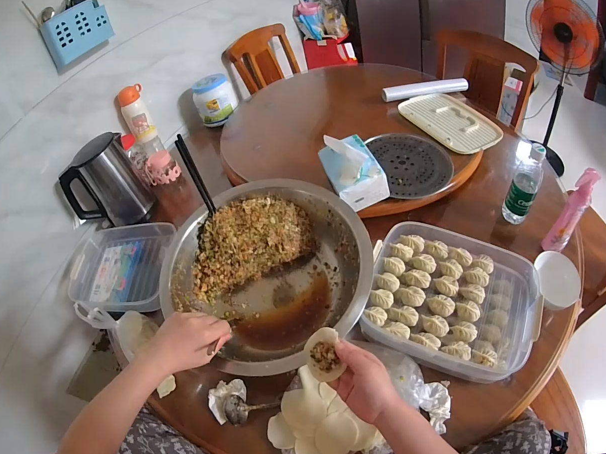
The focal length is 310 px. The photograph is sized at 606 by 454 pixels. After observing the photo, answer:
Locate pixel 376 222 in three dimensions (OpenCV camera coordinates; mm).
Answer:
(151, -9, 618)

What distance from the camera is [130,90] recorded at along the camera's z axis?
2.458 feet

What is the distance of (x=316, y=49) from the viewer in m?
1.75

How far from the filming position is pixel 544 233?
56.0 cm

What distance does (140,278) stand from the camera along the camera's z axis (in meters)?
0.60

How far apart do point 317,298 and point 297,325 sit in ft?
0.20

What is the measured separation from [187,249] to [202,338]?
0.795ft

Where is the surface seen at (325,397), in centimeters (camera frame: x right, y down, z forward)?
(3.6, 25.7, 41.3)

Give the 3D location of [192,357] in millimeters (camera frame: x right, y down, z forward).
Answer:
(-134, 159, 333)

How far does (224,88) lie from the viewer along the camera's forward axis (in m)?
0.92

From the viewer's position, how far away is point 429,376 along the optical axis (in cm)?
40.7

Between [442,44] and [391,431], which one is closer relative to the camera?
[391,431]

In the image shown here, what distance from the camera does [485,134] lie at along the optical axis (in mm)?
676

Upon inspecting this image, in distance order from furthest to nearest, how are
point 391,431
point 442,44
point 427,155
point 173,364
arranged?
point 442,44 > point 427,155 > point 173,364 > point 391,431

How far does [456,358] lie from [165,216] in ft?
2.87

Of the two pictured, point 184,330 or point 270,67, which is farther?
point 270,67

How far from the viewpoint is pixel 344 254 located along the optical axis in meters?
0.54

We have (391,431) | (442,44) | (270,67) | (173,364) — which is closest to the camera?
(391,431)

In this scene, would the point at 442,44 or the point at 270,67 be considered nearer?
the point at 442,44

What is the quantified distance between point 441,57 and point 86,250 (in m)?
1.43

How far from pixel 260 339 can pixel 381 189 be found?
345 mm

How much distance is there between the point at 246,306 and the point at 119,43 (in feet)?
2.80

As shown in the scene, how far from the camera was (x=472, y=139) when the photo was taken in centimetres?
66.8
